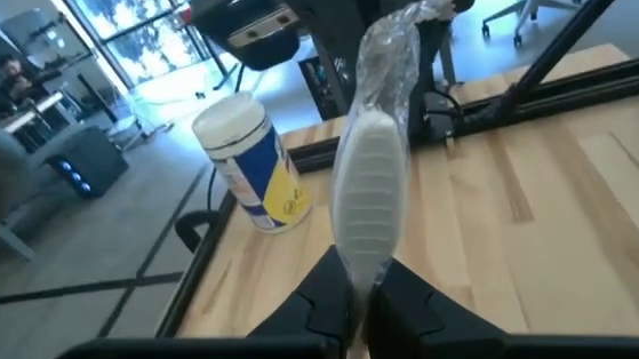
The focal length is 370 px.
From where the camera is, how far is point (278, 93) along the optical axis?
137.77 inches

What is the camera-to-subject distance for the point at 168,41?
15.467ft

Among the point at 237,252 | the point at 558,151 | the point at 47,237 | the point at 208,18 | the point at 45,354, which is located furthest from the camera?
the point at 47,237

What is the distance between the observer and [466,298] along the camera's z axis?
39.8 cm

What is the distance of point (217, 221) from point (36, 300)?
246.8cm

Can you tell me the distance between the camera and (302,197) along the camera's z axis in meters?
0.608

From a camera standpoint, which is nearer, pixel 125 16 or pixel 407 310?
pixel 407 310

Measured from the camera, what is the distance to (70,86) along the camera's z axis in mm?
3870

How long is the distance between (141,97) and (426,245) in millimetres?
5214

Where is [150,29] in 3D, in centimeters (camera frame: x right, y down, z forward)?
(-209.2, -185.7, 461.3)

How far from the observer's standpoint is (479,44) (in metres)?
2.762

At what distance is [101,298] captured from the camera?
2119 millimetres

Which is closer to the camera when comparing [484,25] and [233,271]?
[233,271]

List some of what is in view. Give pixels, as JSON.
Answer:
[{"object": "clear-wrapped toothbrush", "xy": [367, 175]}]

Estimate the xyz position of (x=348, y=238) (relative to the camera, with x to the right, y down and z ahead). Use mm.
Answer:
(6, 12, 73)

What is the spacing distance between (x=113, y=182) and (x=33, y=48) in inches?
61.76

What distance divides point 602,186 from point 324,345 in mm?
534

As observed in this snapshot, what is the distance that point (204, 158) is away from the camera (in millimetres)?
3131
